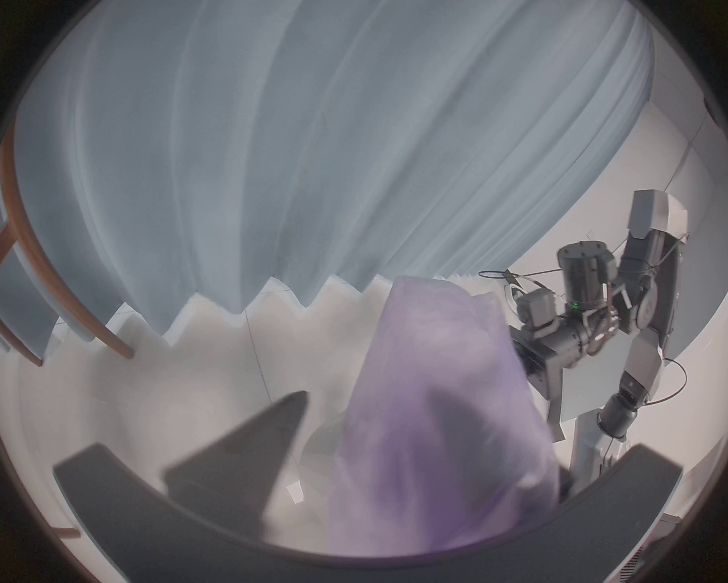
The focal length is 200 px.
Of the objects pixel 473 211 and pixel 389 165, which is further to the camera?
pixel 473 211

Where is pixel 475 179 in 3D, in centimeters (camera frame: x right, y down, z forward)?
(30.5, -30.8, 44.7)

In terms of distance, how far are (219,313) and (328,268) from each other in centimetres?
31.2

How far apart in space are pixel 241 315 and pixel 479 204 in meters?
0.780

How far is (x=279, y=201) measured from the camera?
1.100 ft

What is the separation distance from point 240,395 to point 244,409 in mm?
33

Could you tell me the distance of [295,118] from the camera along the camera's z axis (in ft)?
0.682

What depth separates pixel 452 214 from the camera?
546 millimetres

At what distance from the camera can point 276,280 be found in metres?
0.583

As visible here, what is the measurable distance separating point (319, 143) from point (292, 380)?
0.501 m

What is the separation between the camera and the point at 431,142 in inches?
13.10

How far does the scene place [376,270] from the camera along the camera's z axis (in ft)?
2.044

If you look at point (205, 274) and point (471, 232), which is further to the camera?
point (471, 232)

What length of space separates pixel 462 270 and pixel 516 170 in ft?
2.162

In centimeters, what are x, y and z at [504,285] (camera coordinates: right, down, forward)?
(136.9, -6.8, 166.4)

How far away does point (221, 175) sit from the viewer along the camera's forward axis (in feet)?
0.633

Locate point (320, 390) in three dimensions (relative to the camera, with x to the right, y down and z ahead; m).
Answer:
(-0.105, 0.242, 0.446)

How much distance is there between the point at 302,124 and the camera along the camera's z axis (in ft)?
0.769

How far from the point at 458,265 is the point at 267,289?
2.992 ft

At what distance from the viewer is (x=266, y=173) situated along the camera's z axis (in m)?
0.240

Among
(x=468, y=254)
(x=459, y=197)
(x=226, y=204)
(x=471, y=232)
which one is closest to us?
(x=226, y=204)

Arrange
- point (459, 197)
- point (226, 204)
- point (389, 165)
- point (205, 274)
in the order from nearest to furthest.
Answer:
point (226, 204), point (389, 165), point (205, 274), point (459, 197)

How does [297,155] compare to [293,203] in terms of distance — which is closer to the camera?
[297,155]
